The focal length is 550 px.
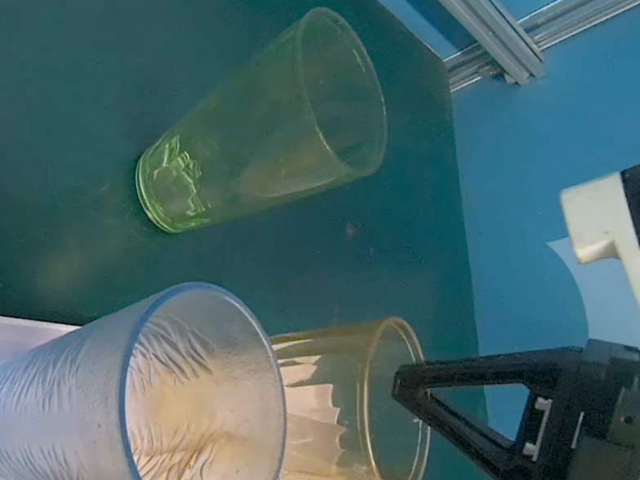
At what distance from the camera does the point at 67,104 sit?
0.328 metres

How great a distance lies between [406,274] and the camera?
2.226ft

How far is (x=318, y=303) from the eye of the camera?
1.698 ft

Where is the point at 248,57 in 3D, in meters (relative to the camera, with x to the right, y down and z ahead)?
(-0.068, -0.145, 0.511)

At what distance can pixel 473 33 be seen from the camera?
2.643ft

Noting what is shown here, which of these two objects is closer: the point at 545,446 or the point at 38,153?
the point at 545,446

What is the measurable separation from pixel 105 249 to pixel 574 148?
2.222 ft

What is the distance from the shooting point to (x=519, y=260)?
33.32 inches

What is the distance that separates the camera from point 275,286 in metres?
0.469

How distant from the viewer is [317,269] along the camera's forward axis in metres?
0.529

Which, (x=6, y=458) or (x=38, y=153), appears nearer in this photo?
(x=6, y=458)

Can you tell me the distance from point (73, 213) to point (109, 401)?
0.633 feet

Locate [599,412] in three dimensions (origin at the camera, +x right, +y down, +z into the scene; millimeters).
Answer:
(106, 68, 262)

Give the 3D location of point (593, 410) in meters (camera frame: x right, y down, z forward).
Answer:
(0.104, 0.067, 0.263)

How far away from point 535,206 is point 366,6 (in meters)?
0.327

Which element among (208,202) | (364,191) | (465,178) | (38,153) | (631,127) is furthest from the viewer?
(465,178)

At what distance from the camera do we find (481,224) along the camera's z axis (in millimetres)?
875

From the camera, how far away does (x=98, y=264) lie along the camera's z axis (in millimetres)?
319

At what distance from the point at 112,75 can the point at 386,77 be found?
1.441ft

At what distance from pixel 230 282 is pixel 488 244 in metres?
0.523

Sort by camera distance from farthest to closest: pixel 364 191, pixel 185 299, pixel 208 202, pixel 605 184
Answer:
pixel 364 191 > pixel 208 202 > pixel 605 184 > pixel 185 299

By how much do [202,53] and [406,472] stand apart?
12.94 inches

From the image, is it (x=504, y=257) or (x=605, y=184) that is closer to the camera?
(x=605, y=184)
